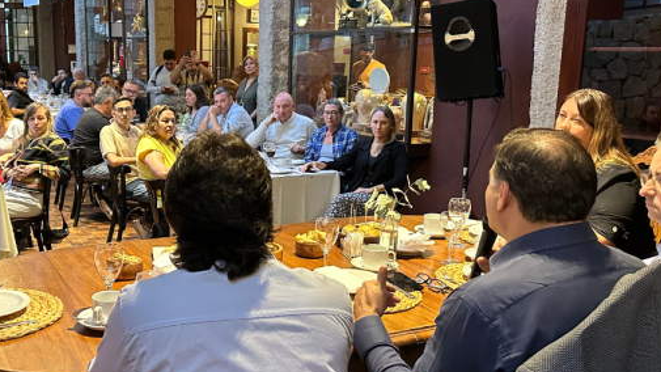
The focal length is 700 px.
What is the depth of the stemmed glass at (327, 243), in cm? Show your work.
Endpoints: (317, 218), (327, 264)
Real size ≈ 16.5 cm
Size in the image = √((327 − 317)² + (264 − 218)²) = 47 px
Depth = focal length × real size / size in the image = 700 × 16.5 / 47 = 245.7 cm
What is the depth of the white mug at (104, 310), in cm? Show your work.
Endpoints: (111, 290), (96, 324)
Real size ≈ 10.2 cm
Size in the image = √((111 − 96)² + (324 − 290)²) = 37 px
Depth = focal length × real size / size in the image = 700 × 10.2 / 37 = 193.0 cm
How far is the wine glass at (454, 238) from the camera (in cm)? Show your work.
Endpoints: (447, 211), (445, 264)
Real size ≈ 19.5 cm
Size in the image = √((447 − 445)² + (264 − 211)²) = 53 px
Depth = focal length × real size / size in the image = 700 × 19.5 / 53 = 257.5 cm
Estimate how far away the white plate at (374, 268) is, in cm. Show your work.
Endpoints: (350, 261), (397, 269)
Real size ≈ 16.2 cm
Size in the image = √((397 − 350)² + (269 − 261)²) = 48 px
Depth = focal length × real size / size in the image = 700 × 16.2 / 48 = 236.2 cm
